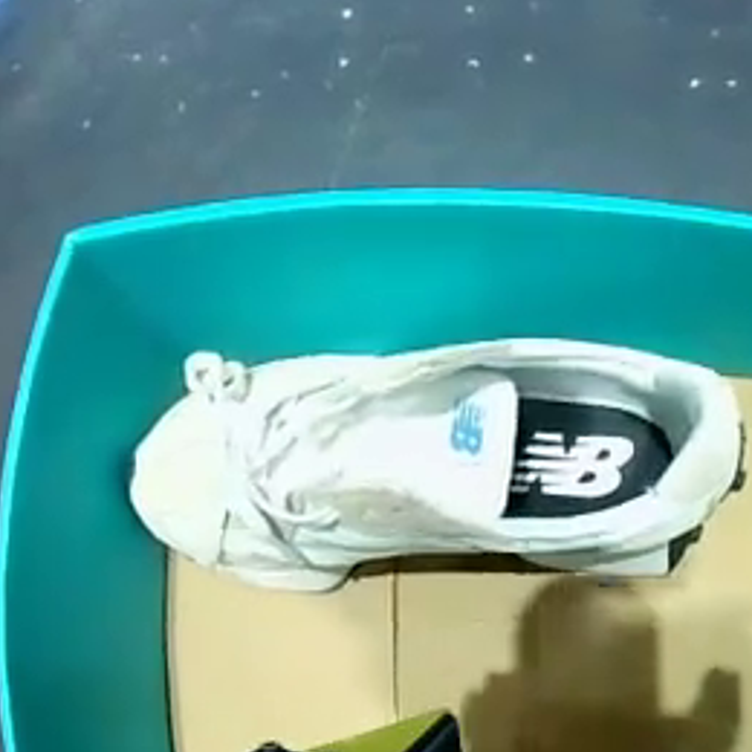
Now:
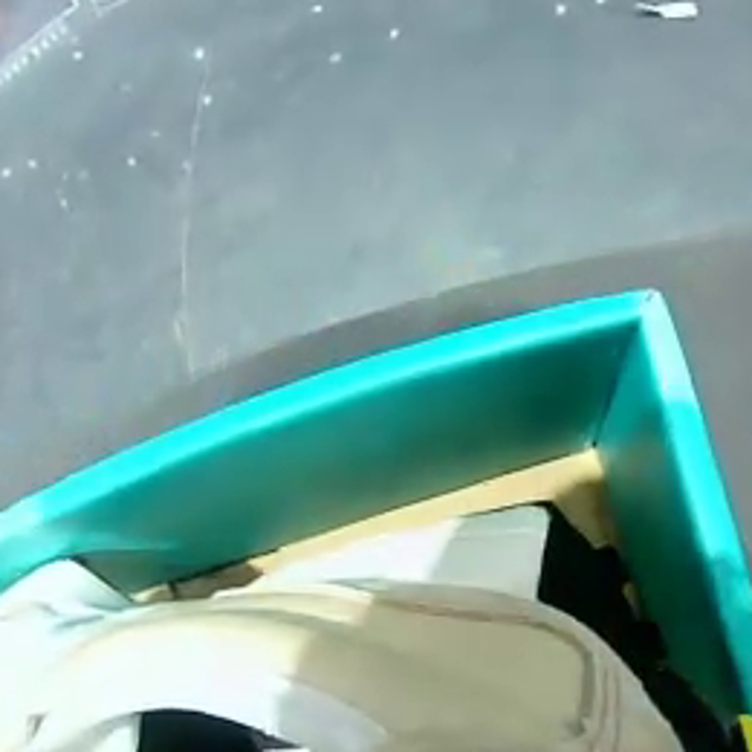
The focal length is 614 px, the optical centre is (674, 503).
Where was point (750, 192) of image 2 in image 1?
out of view
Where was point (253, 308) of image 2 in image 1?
hidden
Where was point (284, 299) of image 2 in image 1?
hidden
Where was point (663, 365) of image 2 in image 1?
out of view
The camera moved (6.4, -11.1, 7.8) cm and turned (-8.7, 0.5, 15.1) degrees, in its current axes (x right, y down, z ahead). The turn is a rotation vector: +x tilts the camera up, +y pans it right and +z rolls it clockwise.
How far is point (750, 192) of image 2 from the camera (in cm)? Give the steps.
In image 1: out of view, so can't triangulate
Estimated depth ≈ 112.7 cm
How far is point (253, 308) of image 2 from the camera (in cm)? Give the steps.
In image 1: hidden, so can't triangulate
Estimated depth ≈ 91.2 cm
